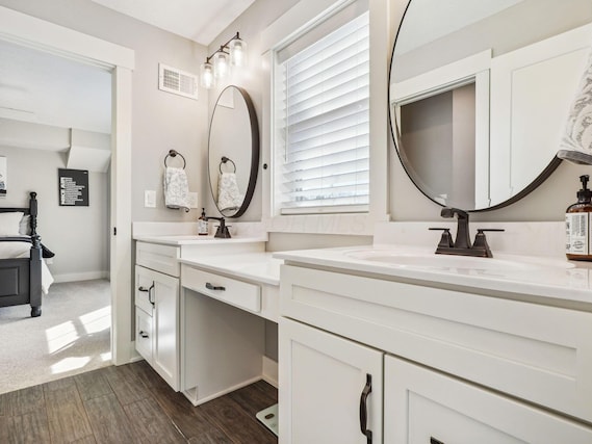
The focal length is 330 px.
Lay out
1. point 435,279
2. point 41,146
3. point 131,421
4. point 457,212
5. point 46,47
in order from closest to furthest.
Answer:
point 435,279
point 457,212
point 131,421
point 46,47
point 41,146

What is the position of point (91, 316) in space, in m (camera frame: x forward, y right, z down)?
(3.46, -2.12, 0.98)

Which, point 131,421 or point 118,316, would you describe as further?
point 118,316

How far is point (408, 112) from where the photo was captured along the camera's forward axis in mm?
1344

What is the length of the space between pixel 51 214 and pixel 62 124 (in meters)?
1.45

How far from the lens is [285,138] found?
2.00 metres

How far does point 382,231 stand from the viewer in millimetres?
1389

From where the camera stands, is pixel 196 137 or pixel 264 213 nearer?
pixel 264 213

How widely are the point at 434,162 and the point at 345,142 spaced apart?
52cm

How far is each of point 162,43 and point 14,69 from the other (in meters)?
1.77

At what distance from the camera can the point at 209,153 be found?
2.64m

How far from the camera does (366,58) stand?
1.55 metres

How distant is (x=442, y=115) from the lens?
4.06ft

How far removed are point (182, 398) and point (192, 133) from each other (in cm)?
189

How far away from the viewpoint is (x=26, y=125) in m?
4.69

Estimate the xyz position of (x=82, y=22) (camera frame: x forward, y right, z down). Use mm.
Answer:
(2178, -1393, -1308)

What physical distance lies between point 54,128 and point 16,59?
219 centimetres

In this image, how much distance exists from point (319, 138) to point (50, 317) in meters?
3.41

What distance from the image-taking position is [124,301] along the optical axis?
2317 mm

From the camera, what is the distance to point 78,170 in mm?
5527

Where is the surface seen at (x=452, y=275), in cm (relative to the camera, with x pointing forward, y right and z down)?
(65, 31, 10)

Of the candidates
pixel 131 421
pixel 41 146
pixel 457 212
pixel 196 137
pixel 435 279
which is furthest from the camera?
pixel 41 146

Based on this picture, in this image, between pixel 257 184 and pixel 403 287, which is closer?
pixel 403 287
